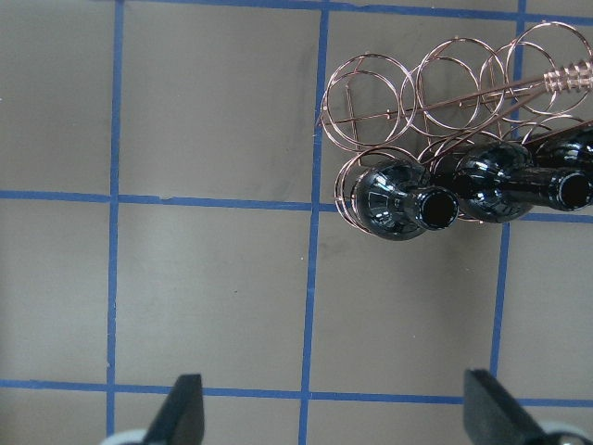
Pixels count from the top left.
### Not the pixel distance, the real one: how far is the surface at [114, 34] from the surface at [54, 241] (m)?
About 0.258 m.

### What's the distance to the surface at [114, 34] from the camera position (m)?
About 0.504 m.

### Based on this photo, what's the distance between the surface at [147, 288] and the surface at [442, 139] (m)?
About 0.404 m.

